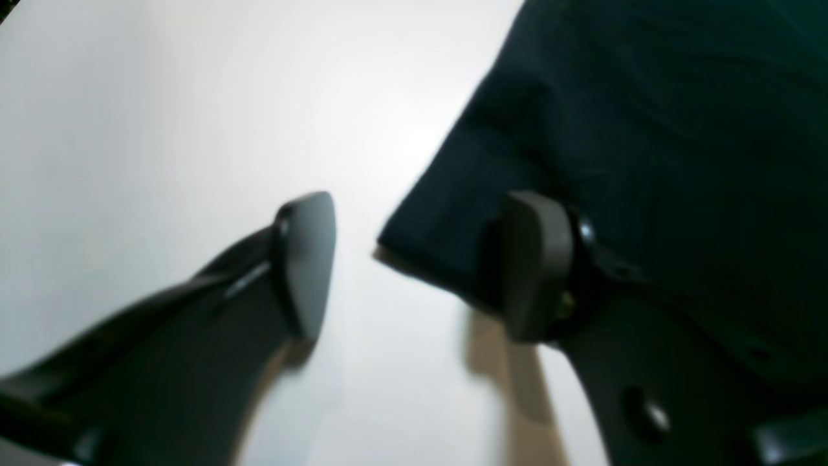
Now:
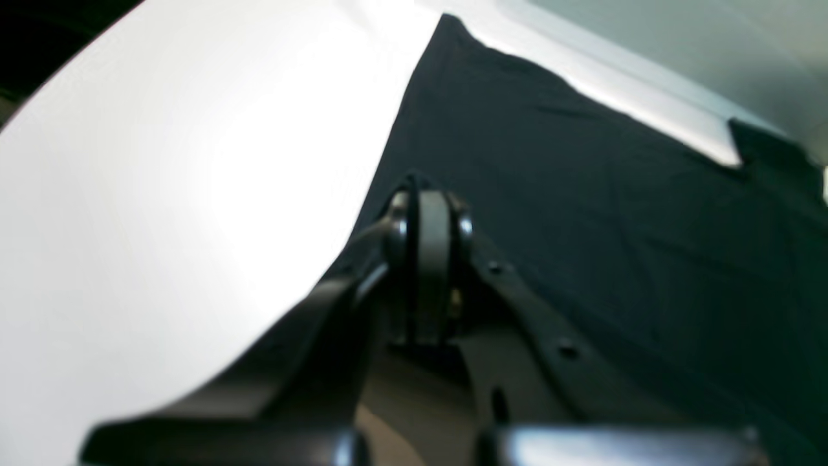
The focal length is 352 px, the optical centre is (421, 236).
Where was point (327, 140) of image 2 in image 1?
out of view
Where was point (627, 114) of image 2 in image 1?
out of view
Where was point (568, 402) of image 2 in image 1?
on the gripper
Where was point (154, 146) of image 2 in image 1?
out of view
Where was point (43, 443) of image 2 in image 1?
[256, 54]
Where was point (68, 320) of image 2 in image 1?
out of view
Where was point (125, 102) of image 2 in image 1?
out of view
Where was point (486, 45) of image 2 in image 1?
out of view
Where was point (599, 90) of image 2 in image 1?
out of view
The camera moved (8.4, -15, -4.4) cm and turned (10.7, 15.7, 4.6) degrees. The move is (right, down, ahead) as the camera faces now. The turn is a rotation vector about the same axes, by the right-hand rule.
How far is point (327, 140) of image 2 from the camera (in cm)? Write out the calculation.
Match in image 1: out of view, so can't triangulate
Depth by eye ~ 32.5 cm
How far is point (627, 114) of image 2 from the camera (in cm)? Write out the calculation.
Match in image 1: out of view, so can't triangulate
Depth by eye ~ 46.7 cm
